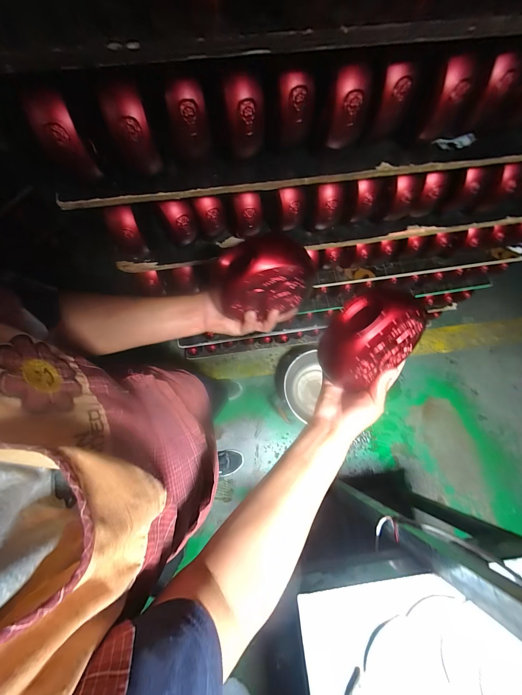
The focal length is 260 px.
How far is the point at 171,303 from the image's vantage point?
397 mm

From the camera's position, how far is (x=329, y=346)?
34.2 centimetres

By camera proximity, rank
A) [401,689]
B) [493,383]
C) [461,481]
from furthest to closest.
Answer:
[493,383] → [461,481] → [401,689]

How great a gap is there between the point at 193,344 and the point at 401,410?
1.015 metres

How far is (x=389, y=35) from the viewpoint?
0.953ft

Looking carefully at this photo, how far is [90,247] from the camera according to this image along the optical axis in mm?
1234

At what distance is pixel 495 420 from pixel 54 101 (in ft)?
5.844

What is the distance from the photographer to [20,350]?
193 millimetres

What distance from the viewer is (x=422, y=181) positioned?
20.90 inches

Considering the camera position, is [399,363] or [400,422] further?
[400,422]

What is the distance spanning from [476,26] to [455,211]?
40.3cm

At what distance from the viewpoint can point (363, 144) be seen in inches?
17.87

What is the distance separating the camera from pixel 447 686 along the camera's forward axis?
472 millimetres

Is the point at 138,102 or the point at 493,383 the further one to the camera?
the point at 493,383

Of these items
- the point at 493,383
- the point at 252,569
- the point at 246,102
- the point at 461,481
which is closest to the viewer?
the point at 252,569

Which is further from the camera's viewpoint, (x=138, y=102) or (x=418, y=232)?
(x=418, y=232)

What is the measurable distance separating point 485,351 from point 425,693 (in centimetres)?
128.7

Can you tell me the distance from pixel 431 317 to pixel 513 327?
0.558 metres

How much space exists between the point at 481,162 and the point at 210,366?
120.0 centimetres

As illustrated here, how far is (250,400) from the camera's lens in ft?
4.279

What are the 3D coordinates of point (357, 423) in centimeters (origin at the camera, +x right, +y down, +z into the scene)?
(12.0, 9.5, 32.9)

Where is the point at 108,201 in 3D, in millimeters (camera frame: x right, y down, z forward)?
(-256, -245, 444)

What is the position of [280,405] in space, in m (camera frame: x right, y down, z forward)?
(0.087, 0.253, 1.150)
